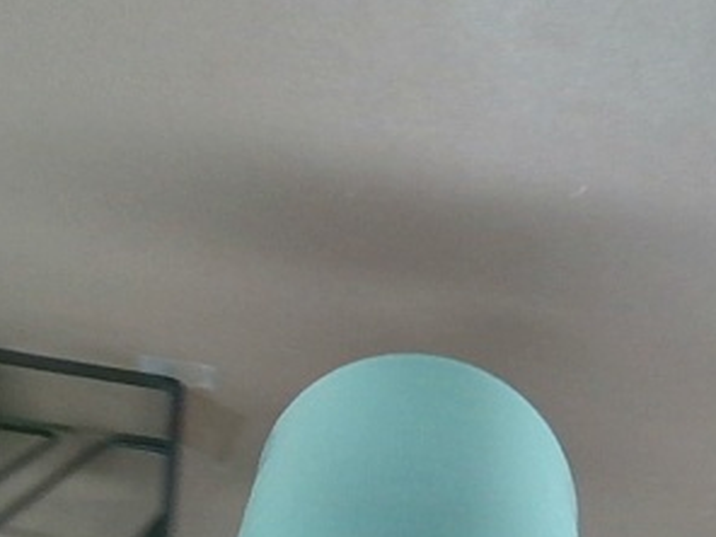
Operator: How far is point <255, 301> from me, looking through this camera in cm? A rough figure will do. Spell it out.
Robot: thirty-eight centimetres
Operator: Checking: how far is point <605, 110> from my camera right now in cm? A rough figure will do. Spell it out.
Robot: thirty-five centimetres
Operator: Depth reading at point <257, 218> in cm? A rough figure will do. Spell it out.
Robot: thirty-eight centimetres
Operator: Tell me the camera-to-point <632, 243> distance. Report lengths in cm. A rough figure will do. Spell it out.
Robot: thirty-six centimetres
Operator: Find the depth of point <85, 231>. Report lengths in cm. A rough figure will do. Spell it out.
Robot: thirty-nine centimetres
